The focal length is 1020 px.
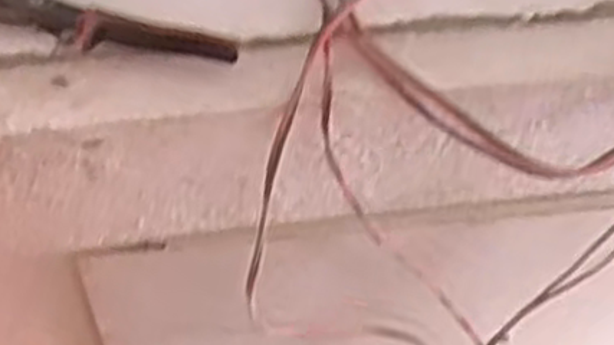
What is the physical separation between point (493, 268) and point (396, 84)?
25.7 cm

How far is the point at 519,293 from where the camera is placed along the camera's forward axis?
0.898m

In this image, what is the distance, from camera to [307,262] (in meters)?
0.877

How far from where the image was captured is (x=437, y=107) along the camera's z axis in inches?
26.83

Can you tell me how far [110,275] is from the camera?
0.829 metres

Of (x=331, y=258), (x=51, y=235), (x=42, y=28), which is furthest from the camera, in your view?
(x=331, y=258)

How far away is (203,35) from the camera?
0.666 m

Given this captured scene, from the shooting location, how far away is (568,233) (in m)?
0.852

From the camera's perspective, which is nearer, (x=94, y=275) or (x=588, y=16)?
(x=588, y=16)

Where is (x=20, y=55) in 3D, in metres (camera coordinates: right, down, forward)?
(-0.195, -0.080, 0.687)

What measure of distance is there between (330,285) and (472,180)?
0.568 feet

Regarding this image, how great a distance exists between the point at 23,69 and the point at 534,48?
35.0 cm

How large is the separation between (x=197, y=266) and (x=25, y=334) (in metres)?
0.204

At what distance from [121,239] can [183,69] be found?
17.5 centimetres

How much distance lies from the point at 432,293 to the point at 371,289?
0.052 metres

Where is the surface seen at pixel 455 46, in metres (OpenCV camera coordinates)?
(0.101, -0.086, 0.706)

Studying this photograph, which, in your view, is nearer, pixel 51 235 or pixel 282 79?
pixel 282 79

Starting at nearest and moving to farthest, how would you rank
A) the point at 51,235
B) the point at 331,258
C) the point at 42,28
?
the point at 42,28
the point at 51,235
the point at 331,258

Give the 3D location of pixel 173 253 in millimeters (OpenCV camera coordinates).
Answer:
(-108, 65, 821)

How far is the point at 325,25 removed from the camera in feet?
2.245

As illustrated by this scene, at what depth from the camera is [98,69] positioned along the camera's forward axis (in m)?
0.688

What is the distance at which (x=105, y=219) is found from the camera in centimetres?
76.9

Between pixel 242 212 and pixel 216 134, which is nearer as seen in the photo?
pixel 216 134
